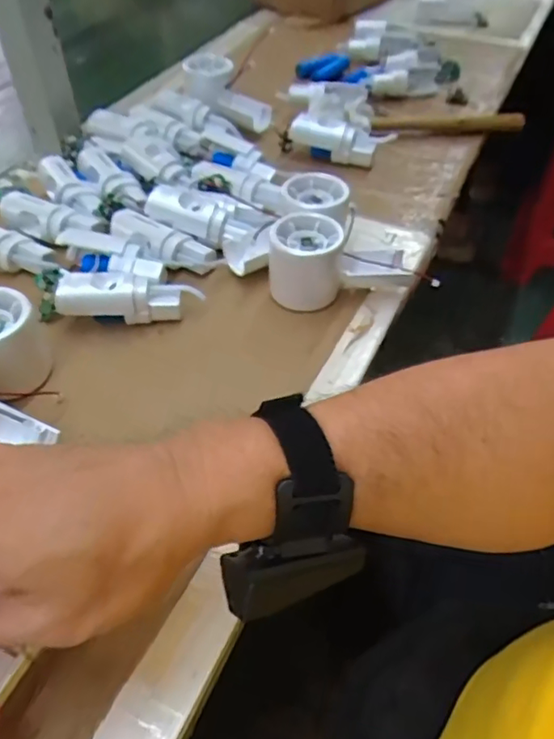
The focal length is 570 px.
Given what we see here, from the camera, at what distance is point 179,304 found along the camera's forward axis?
0.444m

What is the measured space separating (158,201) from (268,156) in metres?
0.234

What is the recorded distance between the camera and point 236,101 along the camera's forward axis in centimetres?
65.7

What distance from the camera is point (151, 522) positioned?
0.215 metres

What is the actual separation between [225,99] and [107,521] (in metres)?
0.587

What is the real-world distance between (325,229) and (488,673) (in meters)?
0.331

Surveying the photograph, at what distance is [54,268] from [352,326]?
0.251 m

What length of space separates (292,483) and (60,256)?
1.156ft

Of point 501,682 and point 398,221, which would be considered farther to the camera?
point 398,221

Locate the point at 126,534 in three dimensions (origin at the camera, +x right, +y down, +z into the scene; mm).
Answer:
(-56, 62, 208)

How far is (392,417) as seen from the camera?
0.251m

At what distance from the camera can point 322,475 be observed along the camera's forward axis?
24.0 centimetres

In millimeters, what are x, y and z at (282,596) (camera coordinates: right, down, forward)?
(3, 109, 267)

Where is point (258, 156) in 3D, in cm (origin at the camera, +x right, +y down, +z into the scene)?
(-1.9, -21.2, 57.3)

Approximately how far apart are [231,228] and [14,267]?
0.187m

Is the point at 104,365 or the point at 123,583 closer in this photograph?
the point at 123,583

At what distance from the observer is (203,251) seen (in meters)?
0.484

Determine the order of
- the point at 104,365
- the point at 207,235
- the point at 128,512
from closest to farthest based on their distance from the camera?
1. the point at 128,512
2. the point at 104,365
3. the point at 207,235

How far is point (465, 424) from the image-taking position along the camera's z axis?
25.3 cm

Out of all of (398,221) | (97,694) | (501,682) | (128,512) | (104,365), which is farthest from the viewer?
(398,221)

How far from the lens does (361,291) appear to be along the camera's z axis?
0.477 m

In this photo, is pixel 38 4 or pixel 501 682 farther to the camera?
pixel 38 4

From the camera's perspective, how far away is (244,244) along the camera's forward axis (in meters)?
0.483
